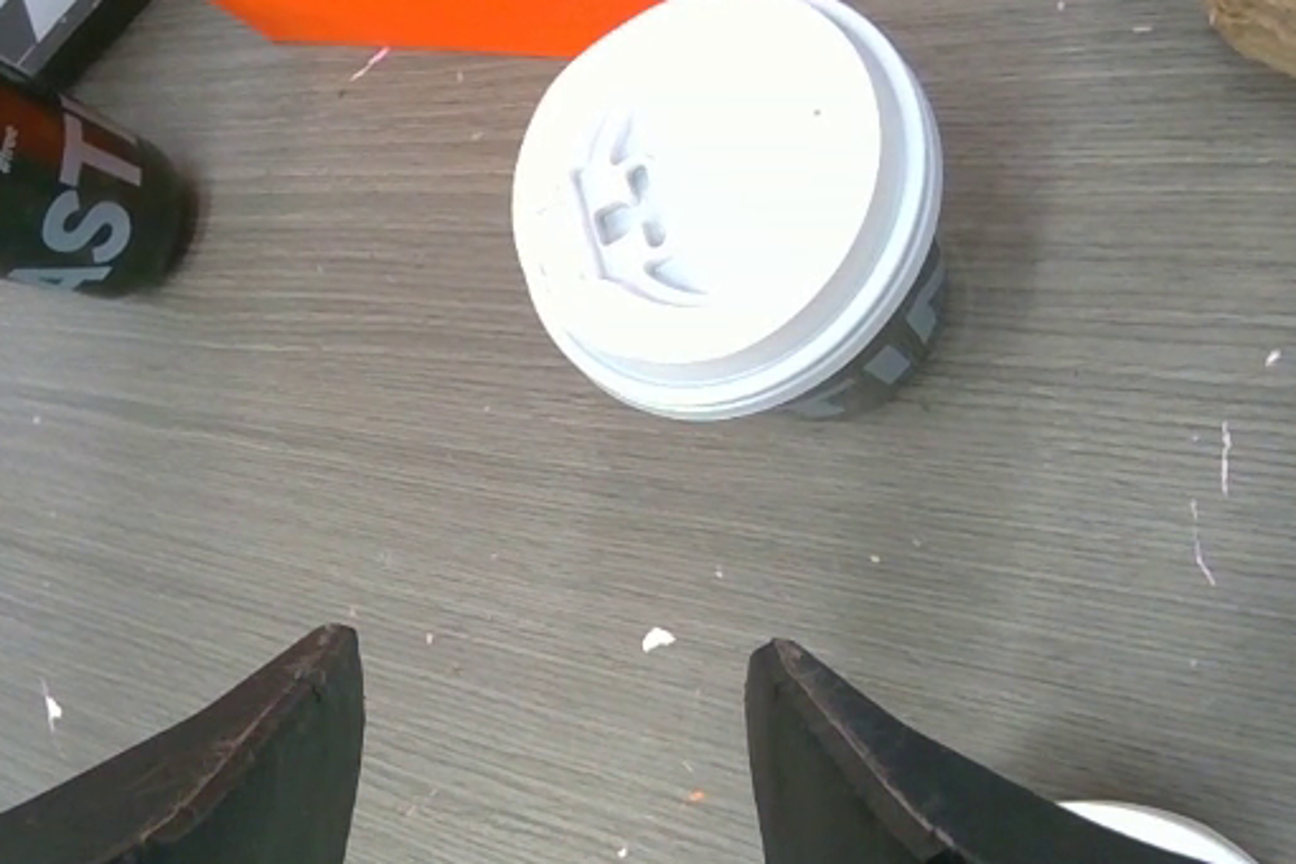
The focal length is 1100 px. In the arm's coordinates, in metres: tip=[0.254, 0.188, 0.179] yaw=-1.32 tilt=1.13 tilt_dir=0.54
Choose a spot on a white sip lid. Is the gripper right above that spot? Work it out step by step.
White sip lid: at (733, 163)
Spot straight below the gripper: (876, 689)
Gap right in the picture ≈ 0.005 m (as if seen from straight overhead; perspective puts the point's pixel left of the landing spot)
Gap up in the picture ≈ 0.100 m
Picture right, in the arm's axes = (cos(yaw), sin(yaw)) = (cos(-1.32), sin(-1.32)) = (0.248, -0.969)
Picture up, in the arm's axes = (-sin(yaw), cos(yaw)) = (0.969, 0.248)
Move = gap right × picture right + gap up × picture up = 0.005 × (0.248, -0.969) + 0.100 × (0.969, 0.248) = (0.098, 0.020) m
New position = tip + move = (0.254, 0.188) + (0.098, 0.020) = (0.352, 0.208) m
Length of the move = √(0.098² + 0.020²) = 0.100 m
Lined up (within 0.02 m)? 0.100 ≥ 0.02, so no
